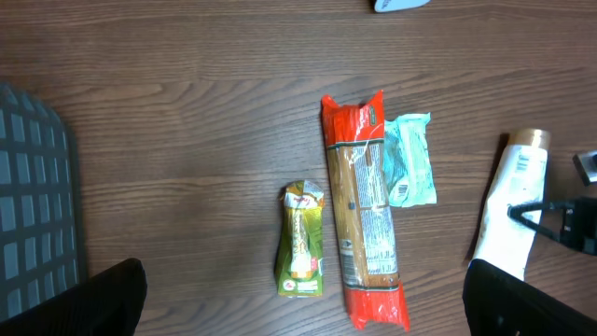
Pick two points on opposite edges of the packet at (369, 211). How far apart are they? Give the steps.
Real size ≈ 6.9 cm
Edges: (335, 216), (390, 209)
Size in the image = √((390 - 335)² + (216 - 209)²) = 55 px
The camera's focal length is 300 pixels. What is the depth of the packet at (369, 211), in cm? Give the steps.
Distance = focal length · real size / size in the image = 300 · 6.9 / 55 = 37.6 cm
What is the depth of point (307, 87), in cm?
41.3
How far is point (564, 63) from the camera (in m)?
0.471
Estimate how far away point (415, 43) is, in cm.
43.8
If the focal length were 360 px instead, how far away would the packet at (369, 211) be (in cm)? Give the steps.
Distance = focal length · real size / size in the image = 360 · 6.9 / 55 = 45.2 cm
